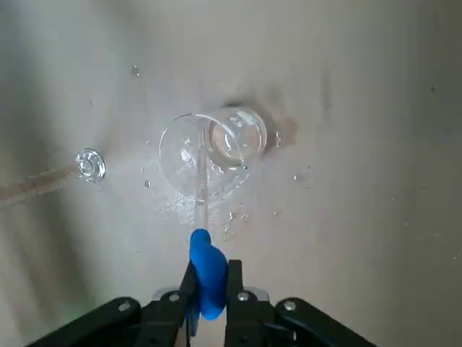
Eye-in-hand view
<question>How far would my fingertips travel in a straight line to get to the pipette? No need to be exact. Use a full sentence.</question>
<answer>The gap from the gripper tips to the pipette is around 1 inch.</answer>
